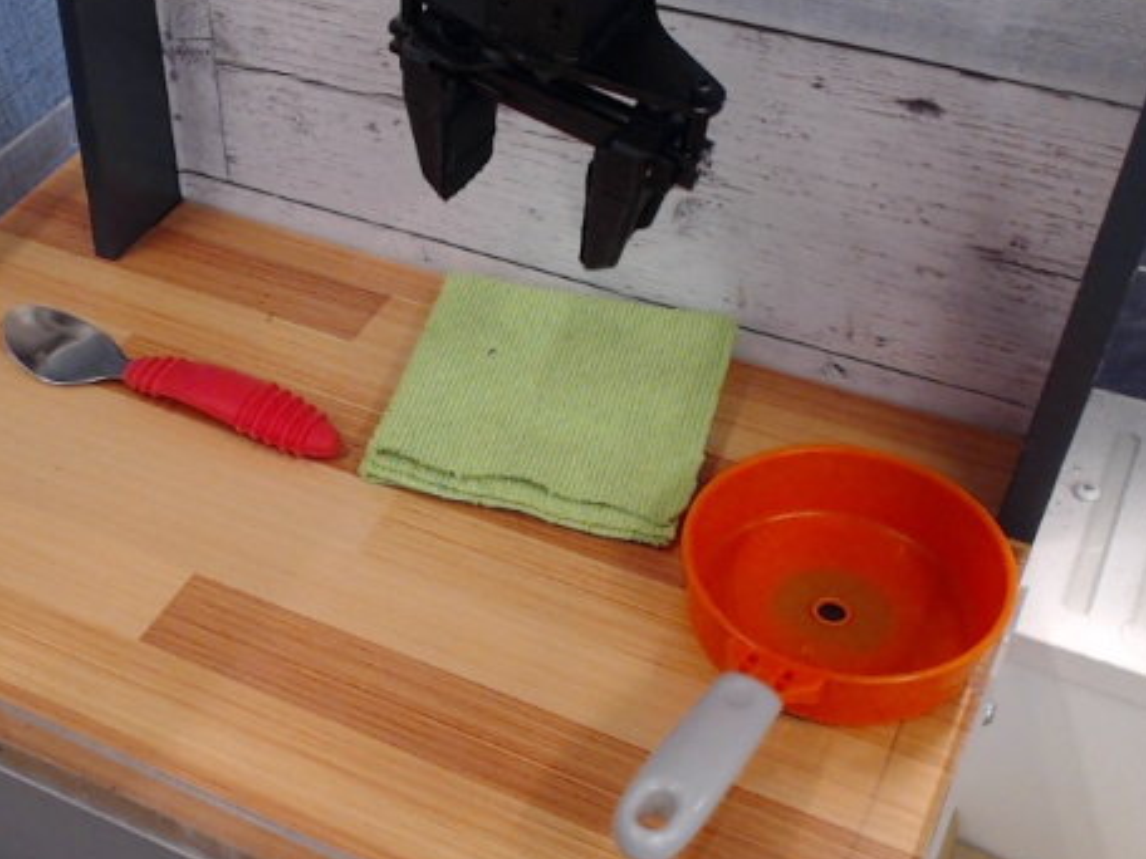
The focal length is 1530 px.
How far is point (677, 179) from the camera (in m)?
0.409
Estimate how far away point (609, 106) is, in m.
0.415
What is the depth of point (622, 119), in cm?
41.2
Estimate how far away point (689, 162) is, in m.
0.402
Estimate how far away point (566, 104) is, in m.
0.416
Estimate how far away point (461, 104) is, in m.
0.448
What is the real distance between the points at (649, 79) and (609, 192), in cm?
3.3
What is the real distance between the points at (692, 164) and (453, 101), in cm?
7.6
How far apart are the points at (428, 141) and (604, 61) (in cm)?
6.8
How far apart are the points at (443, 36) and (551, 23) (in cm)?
4.6
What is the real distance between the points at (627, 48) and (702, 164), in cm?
3.6
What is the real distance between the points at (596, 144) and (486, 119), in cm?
6.3
